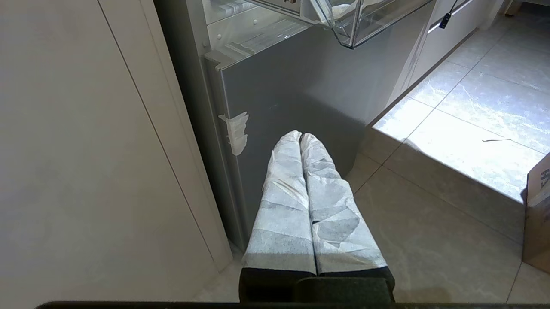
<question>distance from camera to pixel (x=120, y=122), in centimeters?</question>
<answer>46 centimeters.</answer>
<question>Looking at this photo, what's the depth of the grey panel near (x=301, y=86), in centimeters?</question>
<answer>63 centimeters.</answer>
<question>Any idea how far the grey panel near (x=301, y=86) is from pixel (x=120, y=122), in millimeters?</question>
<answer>368 millimeters.</answer>
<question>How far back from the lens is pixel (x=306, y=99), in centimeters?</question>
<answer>68 centimeters.</answer>
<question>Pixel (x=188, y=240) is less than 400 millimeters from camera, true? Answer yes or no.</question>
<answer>No.</answer>
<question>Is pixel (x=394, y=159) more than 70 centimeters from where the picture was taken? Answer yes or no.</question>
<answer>Yes.</answer>
